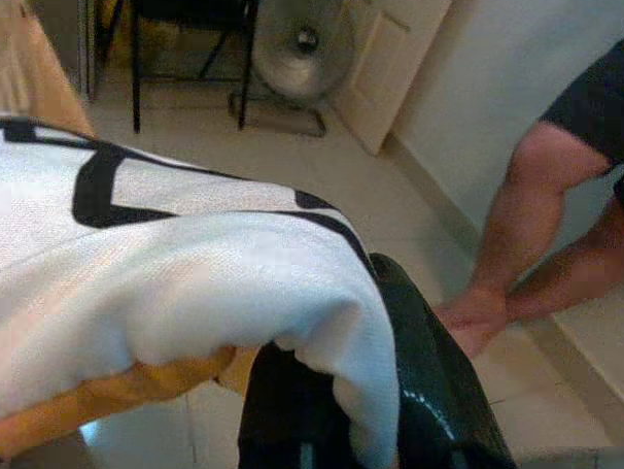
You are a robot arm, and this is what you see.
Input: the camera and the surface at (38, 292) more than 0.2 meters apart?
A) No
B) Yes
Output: A)
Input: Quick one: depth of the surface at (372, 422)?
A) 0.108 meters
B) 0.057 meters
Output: B)
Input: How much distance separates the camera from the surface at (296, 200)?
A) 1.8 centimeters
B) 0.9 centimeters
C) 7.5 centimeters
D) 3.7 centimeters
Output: C)
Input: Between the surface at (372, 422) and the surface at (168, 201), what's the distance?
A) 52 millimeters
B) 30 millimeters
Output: A)
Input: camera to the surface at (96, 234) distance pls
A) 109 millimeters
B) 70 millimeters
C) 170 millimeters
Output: B)
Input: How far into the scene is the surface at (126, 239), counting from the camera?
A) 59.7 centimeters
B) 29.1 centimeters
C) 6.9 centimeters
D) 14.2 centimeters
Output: C)
